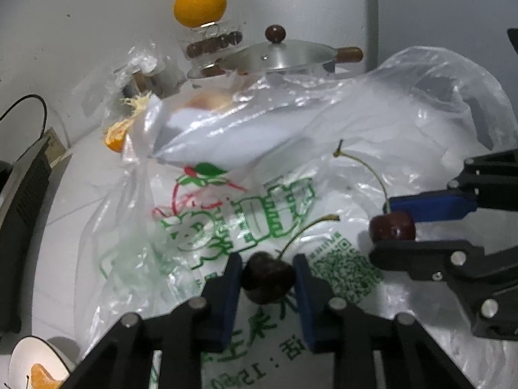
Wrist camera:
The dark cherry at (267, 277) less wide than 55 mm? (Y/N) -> Y.
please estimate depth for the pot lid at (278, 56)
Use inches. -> 10.4 in.
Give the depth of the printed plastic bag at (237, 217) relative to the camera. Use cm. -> 17.2 cm.
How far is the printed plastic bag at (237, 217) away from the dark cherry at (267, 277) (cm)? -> 7.3 cm.
